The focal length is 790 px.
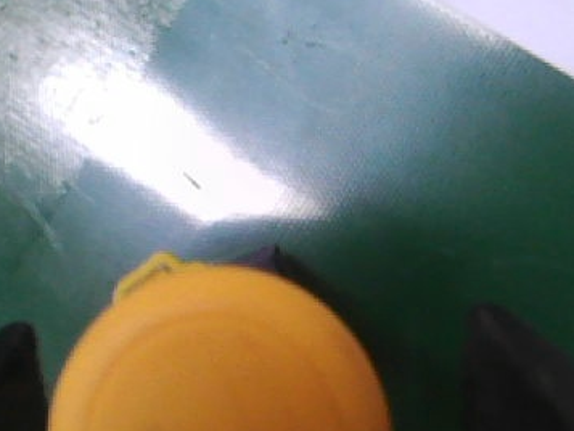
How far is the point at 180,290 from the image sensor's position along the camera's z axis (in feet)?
0.33

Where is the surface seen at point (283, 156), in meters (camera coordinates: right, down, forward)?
(-0.001, -0.012, 0.160)

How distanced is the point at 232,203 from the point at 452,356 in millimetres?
52

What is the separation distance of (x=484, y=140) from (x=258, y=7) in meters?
0.05

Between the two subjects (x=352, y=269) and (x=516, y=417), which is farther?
(x=352, y=269)

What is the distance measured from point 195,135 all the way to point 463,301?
0.205 feet

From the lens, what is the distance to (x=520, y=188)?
15.9 cm

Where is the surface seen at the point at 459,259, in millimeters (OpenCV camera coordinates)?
(34, 9, 158)

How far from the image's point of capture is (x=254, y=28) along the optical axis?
16.1 centimetres

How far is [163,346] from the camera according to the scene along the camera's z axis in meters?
0.10

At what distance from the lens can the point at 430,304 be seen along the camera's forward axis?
0.16 m

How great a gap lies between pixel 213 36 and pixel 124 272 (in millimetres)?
52

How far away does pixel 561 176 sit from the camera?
0.16 m

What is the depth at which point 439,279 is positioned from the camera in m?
0.16

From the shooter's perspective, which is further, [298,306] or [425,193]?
[425,193]

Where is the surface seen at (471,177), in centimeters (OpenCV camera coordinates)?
(3.7, -0.8, 15.9)

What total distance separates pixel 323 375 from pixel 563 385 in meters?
0.03

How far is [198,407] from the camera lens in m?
0.10

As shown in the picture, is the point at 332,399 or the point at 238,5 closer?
the point at 332,399

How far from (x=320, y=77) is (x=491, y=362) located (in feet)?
0.24

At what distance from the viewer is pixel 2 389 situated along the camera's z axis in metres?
0.10
